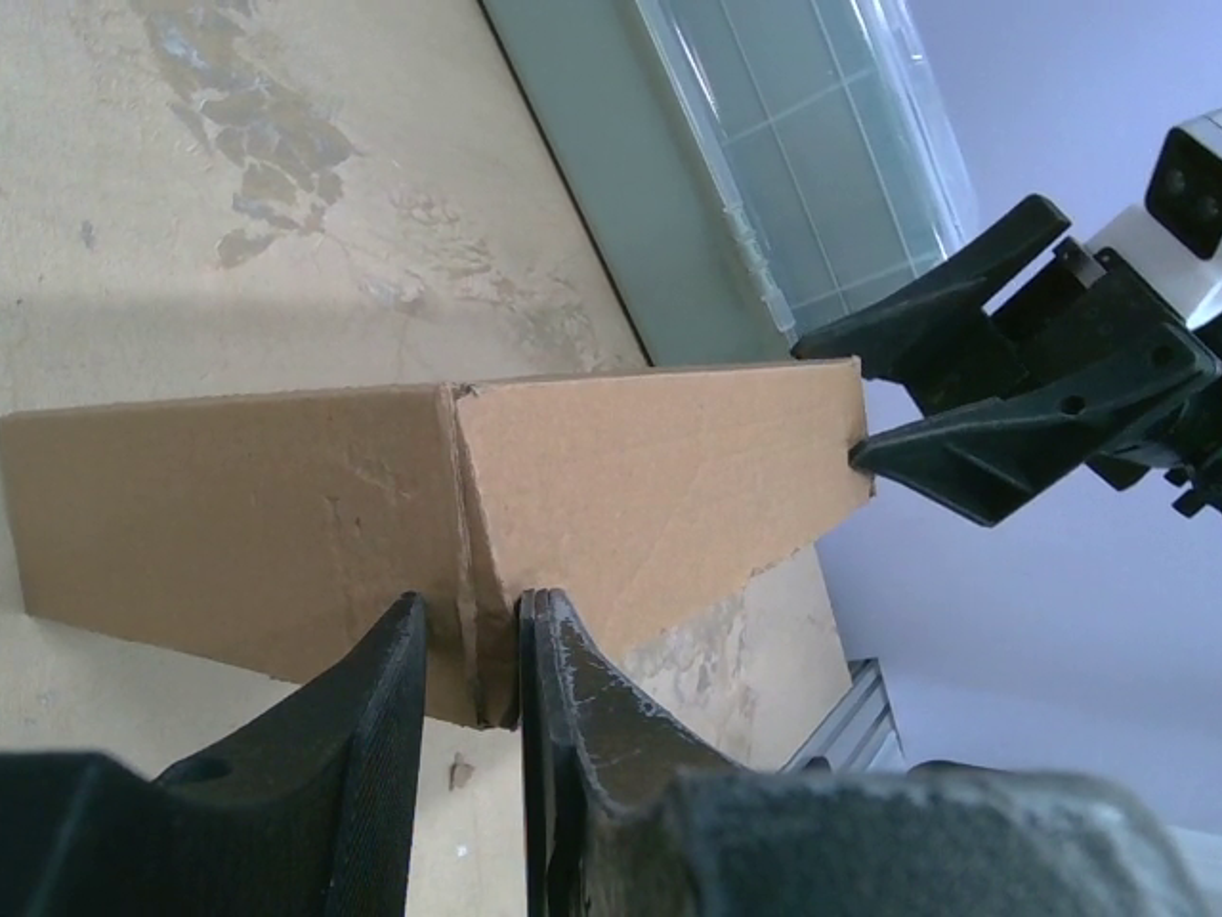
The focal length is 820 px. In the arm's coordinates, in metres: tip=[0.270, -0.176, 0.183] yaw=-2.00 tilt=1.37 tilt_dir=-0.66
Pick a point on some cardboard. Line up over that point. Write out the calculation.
Cardboard: at (233, 520)
Spot straight below the gripper: (486, 600)
Offset right in the picture ≈ -0.022 m
Offset up in the picture ≈ 0.022 m
Picture right, in the arm's axes = (cos(yaw), sin(yaw)) = (cos(-2.00), sin(-2.00)) = (-0.416, -0.909)
Picture up, in the arm's axes = (-sin(yaw), cos(yaw)) = (0.909, -0.416)
Move = offset right · picture right + offset up · picture up = -0.022 · (-0.416, -0.909) + 0.022 · (0.909, -0.416) = (0.029, 0.011) m
Target = tip + move = (0.270, -0.176) + (0.029, 0.011) = (0.299, -0.165) m
Length of the move = √(0.029² + 0.011²) = 0.031 m
Already lined up (within 0.02 m)? 0.031 ≥ 0.02, so no
